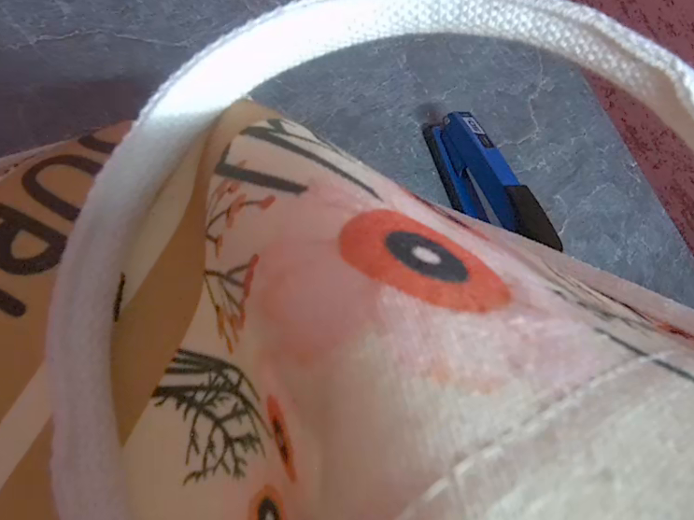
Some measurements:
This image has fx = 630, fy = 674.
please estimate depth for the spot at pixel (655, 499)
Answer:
About 75 mm.
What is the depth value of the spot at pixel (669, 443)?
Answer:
About 81 mm.
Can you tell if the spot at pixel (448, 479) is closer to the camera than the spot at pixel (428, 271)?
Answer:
Yes.
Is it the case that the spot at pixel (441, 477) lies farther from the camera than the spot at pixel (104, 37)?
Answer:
No.
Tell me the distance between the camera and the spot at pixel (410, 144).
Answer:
About 533 mm.
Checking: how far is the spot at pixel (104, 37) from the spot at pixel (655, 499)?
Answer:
About 428 mm.
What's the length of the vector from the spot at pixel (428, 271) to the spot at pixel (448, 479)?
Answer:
About 38 mm.
